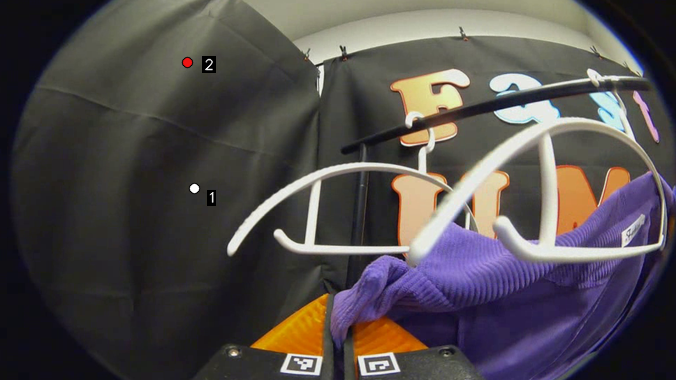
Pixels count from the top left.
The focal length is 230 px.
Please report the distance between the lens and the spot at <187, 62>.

Along the camera's viewing axis, the spot at <187, 62> is 364mm out.

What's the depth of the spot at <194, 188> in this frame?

The distance between the camera and the spot at <194, 188> comes out to 409mm.

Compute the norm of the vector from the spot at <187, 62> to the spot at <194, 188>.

Going straight from the spot at <187, 62> to the spot at <194, 188> covers 357mm.

